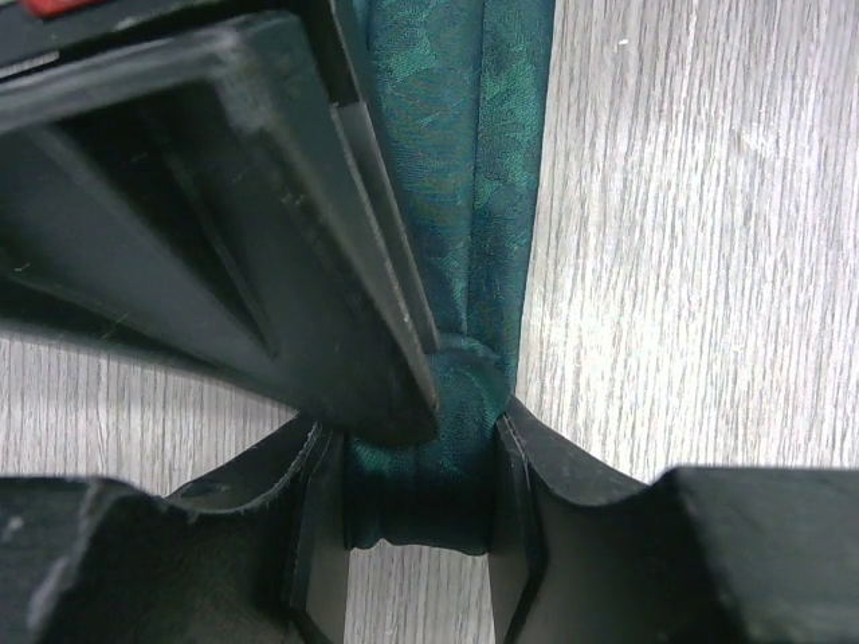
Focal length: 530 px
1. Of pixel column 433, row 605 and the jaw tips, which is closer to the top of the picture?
the jaw tips
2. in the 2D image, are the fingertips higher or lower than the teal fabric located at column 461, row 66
lower
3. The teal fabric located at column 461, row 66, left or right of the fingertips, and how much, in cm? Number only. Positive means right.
1.1
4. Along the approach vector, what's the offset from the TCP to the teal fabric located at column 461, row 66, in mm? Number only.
42
